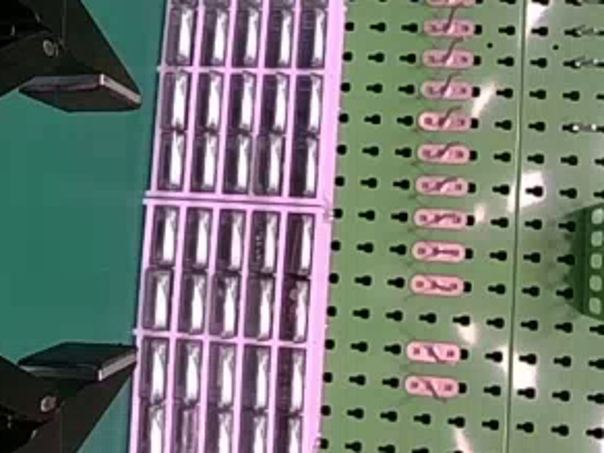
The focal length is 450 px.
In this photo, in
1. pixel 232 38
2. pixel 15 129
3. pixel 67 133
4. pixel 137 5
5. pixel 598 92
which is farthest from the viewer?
pixel 598 92

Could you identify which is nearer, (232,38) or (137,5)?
(137,5)

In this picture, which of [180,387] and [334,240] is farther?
[334,240]

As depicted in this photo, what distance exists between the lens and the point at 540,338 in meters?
0.624

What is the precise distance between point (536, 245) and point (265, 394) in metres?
0.437

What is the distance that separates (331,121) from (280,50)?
0.119 metres

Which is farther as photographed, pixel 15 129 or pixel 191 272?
pixel 191 272

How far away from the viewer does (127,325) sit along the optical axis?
535 mm

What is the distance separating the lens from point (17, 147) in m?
0.368

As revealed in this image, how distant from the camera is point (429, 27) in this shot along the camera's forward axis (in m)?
0.679

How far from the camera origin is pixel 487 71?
66.1 cm

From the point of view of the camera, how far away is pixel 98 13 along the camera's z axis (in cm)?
46.0

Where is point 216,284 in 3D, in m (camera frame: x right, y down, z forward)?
(-0.102, 0.070, 0.546)

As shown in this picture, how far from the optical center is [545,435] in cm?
61.4

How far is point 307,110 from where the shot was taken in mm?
551

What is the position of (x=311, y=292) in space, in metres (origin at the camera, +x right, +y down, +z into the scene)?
(0.012, 0.079, 0.535)

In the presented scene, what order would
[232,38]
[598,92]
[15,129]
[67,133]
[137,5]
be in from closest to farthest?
[15,129]
[67,133]
[137,5]
[232,38]
[598,92]

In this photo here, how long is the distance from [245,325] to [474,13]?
1.884 ft

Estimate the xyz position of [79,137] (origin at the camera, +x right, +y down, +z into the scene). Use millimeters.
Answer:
(-210, -85, 440)

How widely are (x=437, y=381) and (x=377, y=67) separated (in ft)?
1.590

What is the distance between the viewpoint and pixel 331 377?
668 millimetres

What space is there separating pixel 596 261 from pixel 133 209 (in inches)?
24.17

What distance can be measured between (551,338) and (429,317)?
0.177m
